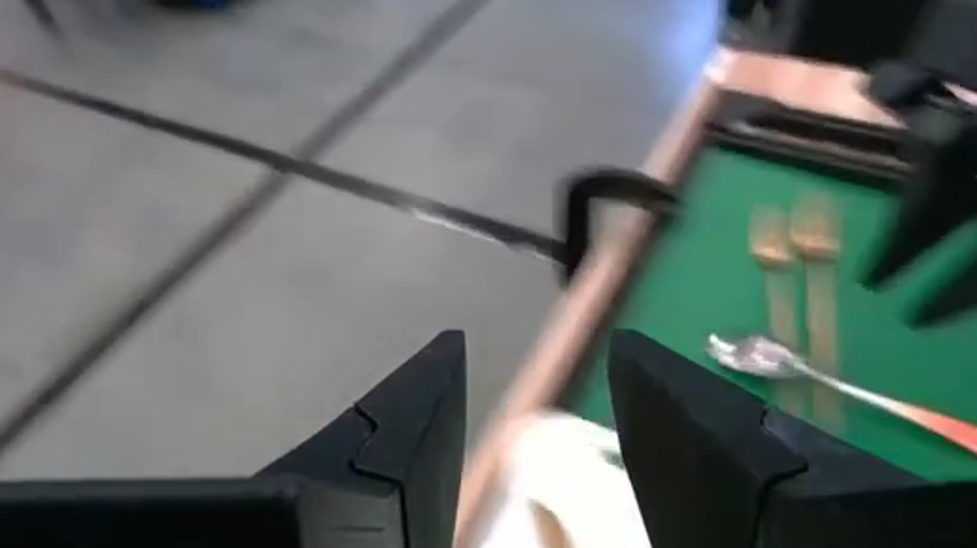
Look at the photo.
How far in front of the tool tip does the spoon located at column 754, row 356 sit along the tool axis, ignoring sideways offset in centimetres? Round it. Leave out the unit.
26
How far ahead of the fingertips, along the gripper's axis, is the slim gold utensil located at column 813, row 218 in centimetres? Round it. Leave out the unit.
36
If the gripper were to line up with the spoon located at column 754, row 356, would it shift left or right?
right
gripper to the slim gold utensil located at column 813, row 218: go left or go right?
right
